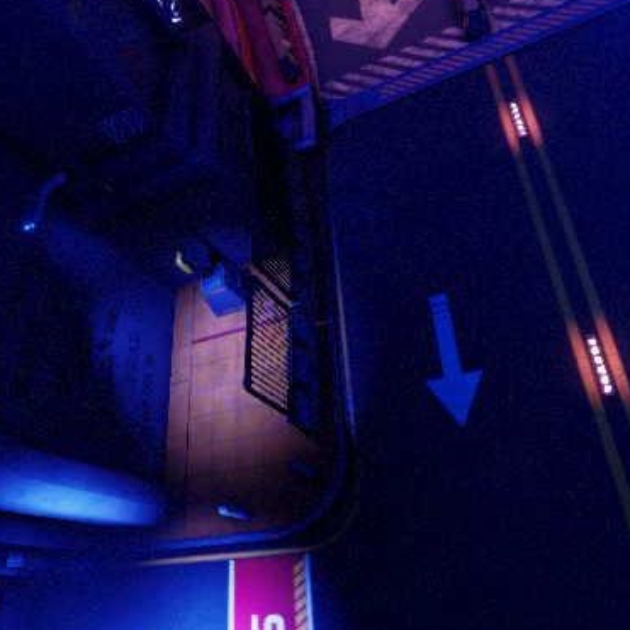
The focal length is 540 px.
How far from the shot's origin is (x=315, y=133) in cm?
1521

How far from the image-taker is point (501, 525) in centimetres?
965

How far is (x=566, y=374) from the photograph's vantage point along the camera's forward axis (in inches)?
406

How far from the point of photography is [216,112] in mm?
11869

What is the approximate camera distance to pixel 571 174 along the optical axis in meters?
12.0

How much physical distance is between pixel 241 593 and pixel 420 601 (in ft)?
12.1

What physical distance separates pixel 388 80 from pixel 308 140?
275cm

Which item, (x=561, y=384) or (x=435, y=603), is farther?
(x=561, y=384)

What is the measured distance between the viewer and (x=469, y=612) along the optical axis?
30.4 ft

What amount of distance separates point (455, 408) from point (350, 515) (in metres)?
2.97

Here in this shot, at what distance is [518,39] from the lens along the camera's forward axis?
1405 centimetres

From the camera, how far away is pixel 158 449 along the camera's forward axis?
42.1 feet

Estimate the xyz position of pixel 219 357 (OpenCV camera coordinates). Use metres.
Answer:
(-2.45, 1.09, 13.57)

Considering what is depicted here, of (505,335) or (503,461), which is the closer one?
(503,461)

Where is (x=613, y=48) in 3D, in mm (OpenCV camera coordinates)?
(6661, -5979, 12890)

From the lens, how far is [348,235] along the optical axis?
542 inches

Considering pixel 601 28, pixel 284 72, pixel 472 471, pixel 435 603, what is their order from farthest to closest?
pixel 284 72, pixel 601 28, pixel 472 471, pixel 435 603

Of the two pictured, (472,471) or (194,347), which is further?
(194,347)

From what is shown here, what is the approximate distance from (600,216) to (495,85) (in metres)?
4.63

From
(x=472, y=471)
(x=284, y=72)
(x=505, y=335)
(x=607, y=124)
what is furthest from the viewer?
(x=284, y=72)

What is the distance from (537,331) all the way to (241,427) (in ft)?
21.6

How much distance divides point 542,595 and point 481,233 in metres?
7.12

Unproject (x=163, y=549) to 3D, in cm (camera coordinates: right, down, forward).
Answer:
(-344, 530, 1192)
